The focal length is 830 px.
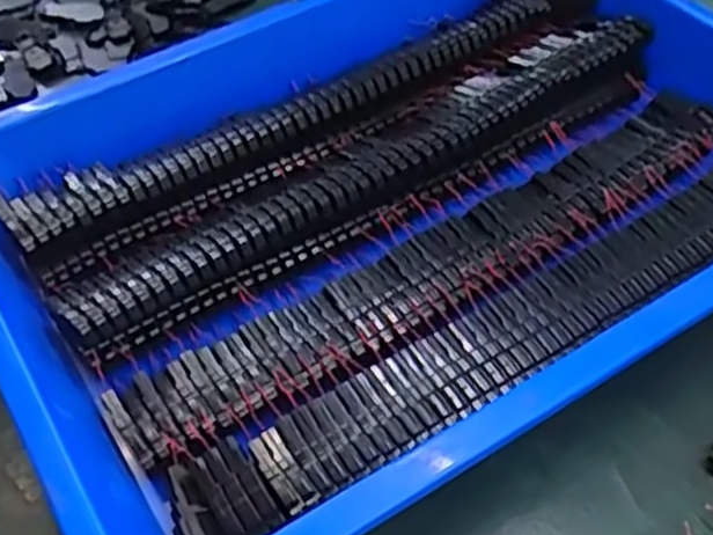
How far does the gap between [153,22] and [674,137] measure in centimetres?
30.4

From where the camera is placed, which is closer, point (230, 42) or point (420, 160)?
point (420, 160)

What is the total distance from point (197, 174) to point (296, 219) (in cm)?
6.1

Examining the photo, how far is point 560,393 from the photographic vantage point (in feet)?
0.900

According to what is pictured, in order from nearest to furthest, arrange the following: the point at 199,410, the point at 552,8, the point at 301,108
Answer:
1. the point at 199,410
2. the point at 301,108
3. the point at 552,8

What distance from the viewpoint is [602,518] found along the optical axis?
289 mm

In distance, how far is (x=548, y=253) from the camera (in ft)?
1.163

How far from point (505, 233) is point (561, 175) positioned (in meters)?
0.047

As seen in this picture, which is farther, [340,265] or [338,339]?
[340,265]

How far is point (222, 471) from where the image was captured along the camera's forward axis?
0.290m

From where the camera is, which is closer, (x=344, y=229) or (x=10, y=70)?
(x=344, y=229)

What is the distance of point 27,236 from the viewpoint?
35.6 centimetres

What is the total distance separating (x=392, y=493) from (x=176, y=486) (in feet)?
0.280

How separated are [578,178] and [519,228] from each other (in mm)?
43

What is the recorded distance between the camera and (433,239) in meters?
0.357

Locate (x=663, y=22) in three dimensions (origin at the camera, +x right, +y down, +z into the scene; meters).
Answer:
(0.162, -0.129, 0.445)

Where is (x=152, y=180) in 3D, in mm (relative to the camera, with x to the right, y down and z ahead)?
(-90, -38, 373)

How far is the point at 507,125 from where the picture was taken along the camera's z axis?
15.35 inches

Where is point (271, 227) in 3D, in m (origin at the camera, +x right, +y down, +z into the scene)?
(-0.035, -0.016, 0.343)

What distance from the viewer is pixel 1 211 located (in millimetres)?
367

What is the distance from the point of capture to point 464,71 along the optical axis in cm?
42.6

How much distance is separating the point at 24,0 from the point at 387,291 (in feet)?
1.123

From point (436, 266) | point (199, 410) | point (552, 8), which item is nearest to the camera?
point (199, 410)
